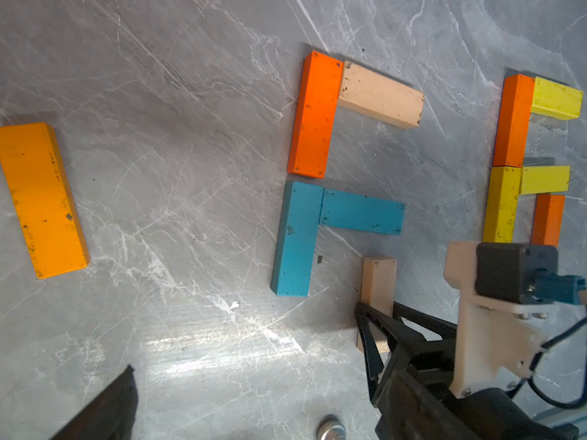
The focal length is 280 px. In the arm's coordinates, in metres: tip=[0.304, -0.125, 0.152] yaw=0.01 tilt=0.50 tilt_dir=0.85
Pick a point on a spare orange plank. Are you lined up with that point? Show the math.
Spare orange plank: at (40, 201)
Going straight down, the gripper lands at: (207, 278)
Gap right in the image ≈ -0.102 m
Gap up in the image ≈ 0.059 m
Image right, in the arm's axes = (cos(yaw), sin(yaw)) = (cos(0.01), sin(0.01)) = (1.000, 0.010)
Image up, in the arm's axes = (-sin(yaw), cos(yaw)) = (-0.010, 1.000)
Move = gap right * image right + gap up * image up = -0.102 * (1.000, 0.010) + 0.059 * (-0.010, 1.000) = (-0.103, 0.058) m
Goal = tip + move = (0.304, -0.125) + (-0.103, 0.058) = (0.201, -0.067) m
Distance to move = sqrt((-0.103)^2 + 0.058^2) = 0.118 m
Lined up (within 0.02 m)? 0.118 >= 0.02, so no
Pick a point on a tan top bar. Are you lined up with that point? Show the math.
Tan top bar: at (380, 94)
Going straight down, the gripper lands at: (207, 278)
Gap right in the image ≈ 0.148 m
Gap up in the image ≈ 0.143 m
Image right, in the arm's axes = (cos(yaw), sin(yaw)) = (cos(0.01), sin(0.01)) = (1.000, 0.010)
Image up, in the arm's axes = (-sin(yaw), cos(yaw)) = (-0.010, 1.000)
Move = gap right * image right + gap up * image up = 0.148 * (1.000, 0.010) + 0.143 * (-0.010, 1.000) = (0.147, 0.144) m
Goal = tip + move = (0.304, -0.125) + (0.147, 0.144) = (0.451, 0.019) m
Distance to move = sqrt(0.147^2 + 0.144^2) = 0.206 m
Lined up (within 0.02 m)? 0.206 >= 0.02, so no
